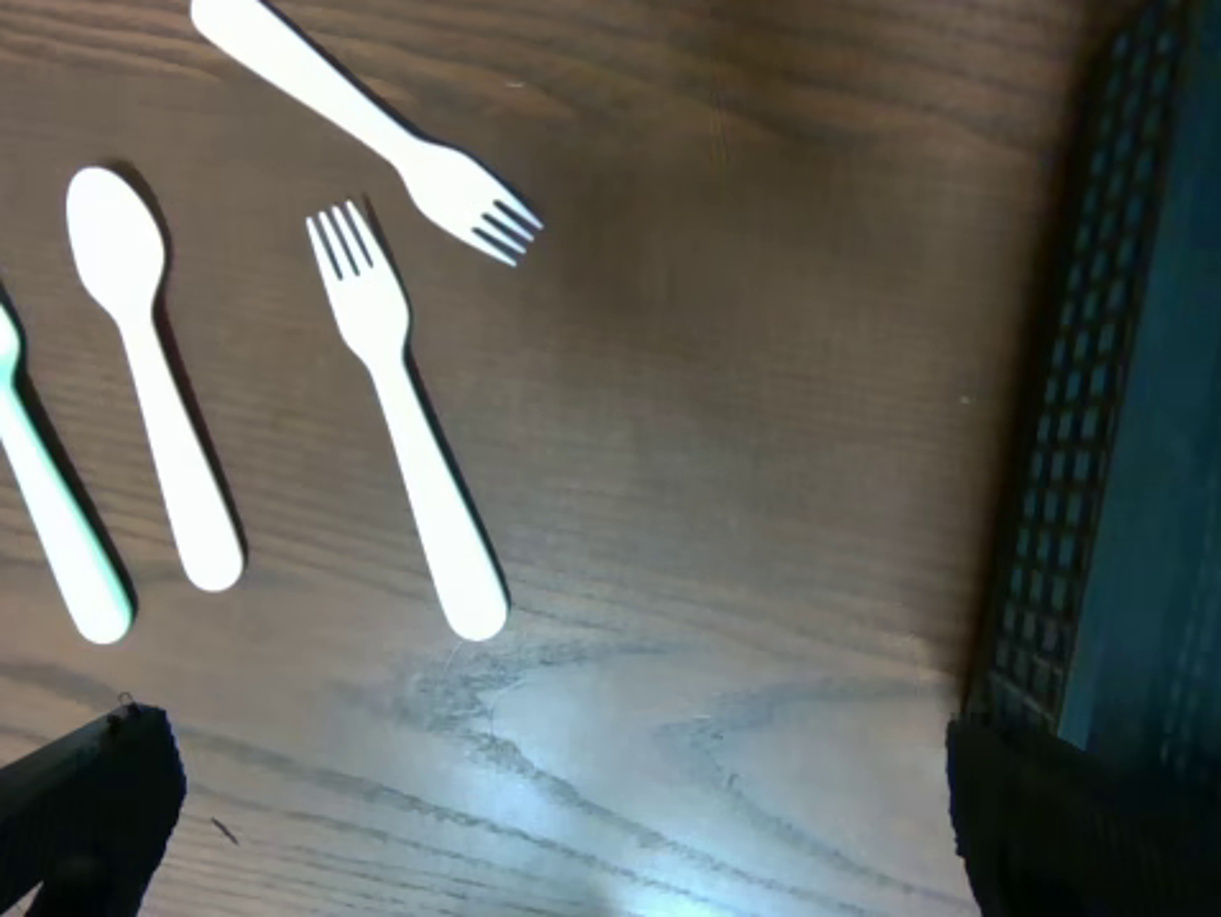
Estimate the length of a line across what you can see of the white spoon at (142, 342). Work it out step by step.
Real span ≈ 16.2 cm
Opposite edges: (98, 170), (205, 588)
Apparent span = sqrt((205 - 98)^2 + (588 - 170)^2) = 431 px
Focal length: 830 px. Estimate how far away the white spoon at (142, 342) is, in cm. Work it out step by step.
Distance = focal length * real span / apparent span = 830 * 16.2 / 431 = 31.2 cm
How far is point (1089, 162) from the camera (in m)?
0.268
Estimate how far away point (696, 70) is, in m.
0.294
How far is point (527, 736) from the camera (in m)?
0.300
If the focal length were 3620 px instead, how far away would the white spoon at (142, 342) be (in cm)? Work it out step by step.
Distance = focal length * real span / apparent span = 3620 * 16.2 / 431 = 136.1 cm
